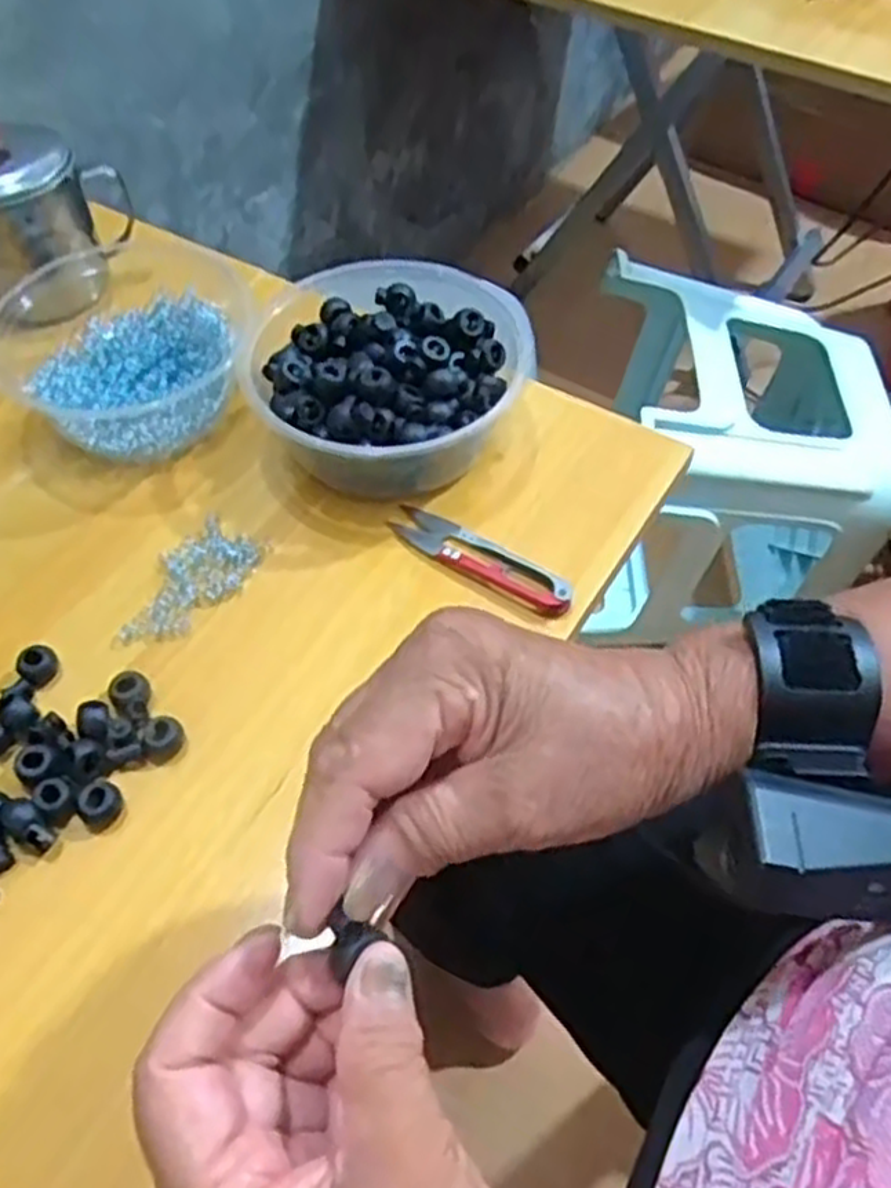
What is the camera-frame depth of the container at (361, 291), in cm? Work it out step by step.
Edges: (240, 373), (537, 371)
Real size across the line of sight ≈ 15.5 cm
Size in the image = sqrt((537 - 240)^2 + (373 - 371)^2) = 297 px
Focal length ≈ 940 px
Depth = focal length * real size / size in the image = 940 * 15.5 / 297 = 49.1 cm
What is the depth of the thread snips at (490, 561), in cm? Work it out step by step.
Edges: (389, 521), (568, 610)
Real size across the line of sight ≈ 9.6 cm
Size in the image = sqrt((568 - 389)^2 + (610 - 521)^2) = 200 px
Depth = focal length * real size / size in the image = 940 * 9.6 / 200 = 45.1 cm
